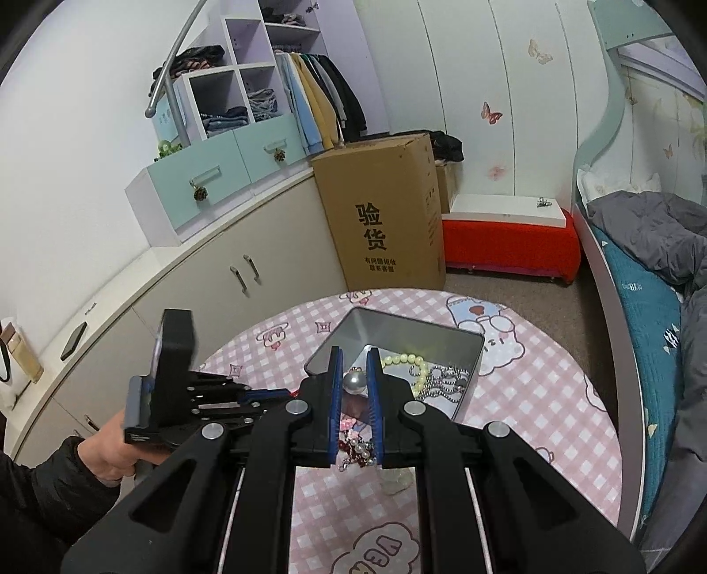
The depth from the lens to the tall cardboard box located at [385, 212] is 105.0 cm.
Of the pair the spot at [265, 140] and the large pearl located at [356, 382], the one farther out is the spot at [265, 140].
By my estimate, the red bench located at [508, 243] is 119.8 cm from the camera.
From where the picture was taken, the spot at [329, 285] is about 131.4 cm away.
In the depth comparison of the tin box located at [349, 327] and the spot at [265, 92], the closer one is the tin box located at [349, 327].
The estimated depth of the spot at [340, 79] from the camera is 116.5 cm.
